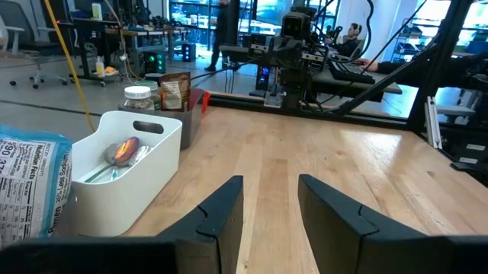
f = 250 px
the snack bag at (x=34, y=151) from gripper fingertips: 204 millimetres
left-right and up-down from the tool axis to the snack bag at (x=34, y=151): left 183 millimetres; down 22 millimetres
